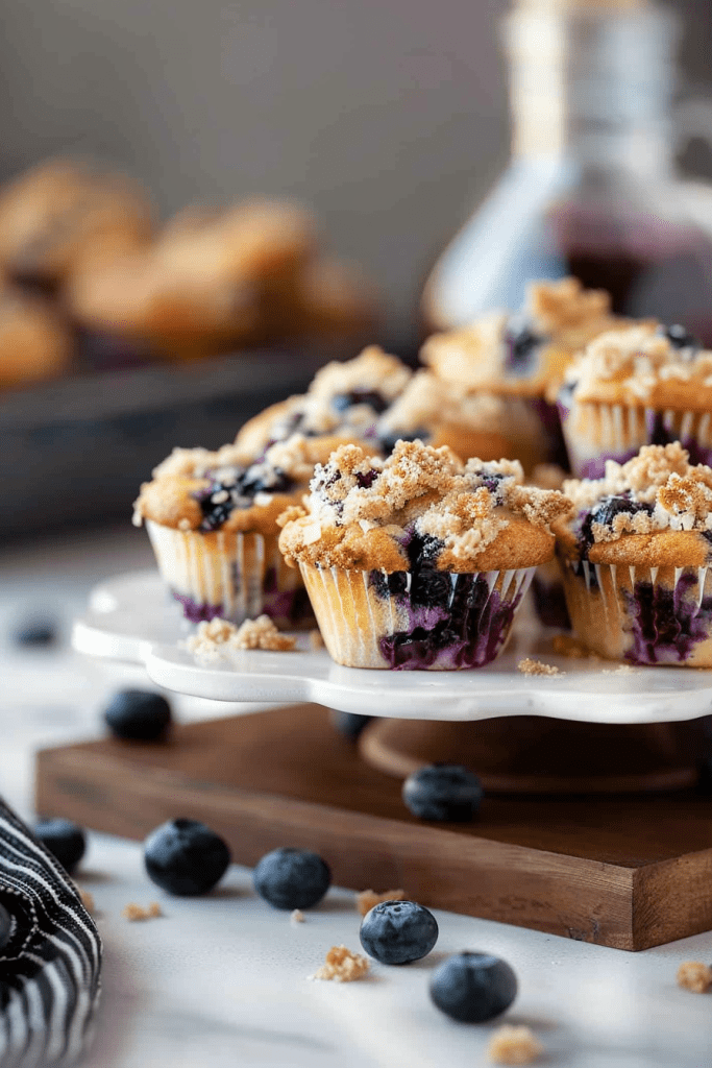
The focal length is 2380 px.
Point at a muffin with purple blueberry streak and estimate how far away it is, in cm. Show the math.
Position in the image: (418, 555)
Edge pixels: (288, 562), (553, 540)
Size in pixels = √((553 − 288)² + (562 − 540)²) = 266 px
Real size ≈ 6.4 cm
Distance = focal length × real size ÷ size in pixels = 2380 × 6.4 ÷ 266 = 57.3 cm
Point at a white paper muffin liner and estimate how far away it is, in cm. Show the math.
Position in the image: (415, 616)
Edge pixels: (315, 614), (514, 616)
Size in pixels = √((514 − 315)² + (616 − 614)²) = 199 px
Real size ≈ 4.8 cm
Distance = focal length × real size ÷ size in pixels = 2380 × 4.8 ÷ 199 = 57.4 cm
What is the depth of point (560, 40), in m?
0.786
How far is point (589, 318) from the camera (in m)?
0.675
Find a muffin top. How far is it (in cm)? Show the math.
Position in the image: (420, 513)
Edge pixels: (286, 513), (564, 513)
Size in pixels = 564 − 286 = 278 px
Real size ≈ 6.6 cm
Distance = focal length × real size ÷ size in pixels = 2380 × 6.6 ÷ 278 = 56.5 cm
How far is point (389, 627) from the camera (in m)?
0.570
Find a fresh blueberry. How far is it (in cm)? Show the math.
Position in the image: (473, 987)
Edge pixels: (431, 988), (516, 986)
Size in pixels = √((516 − 431)² + (988 − 986)²) = 85 px
Real size ≈ 1.8 cm
Distance = focal length × real size ÷ size in pixels = 2380 × 1.8 ÷ 85 = 50.4 cm
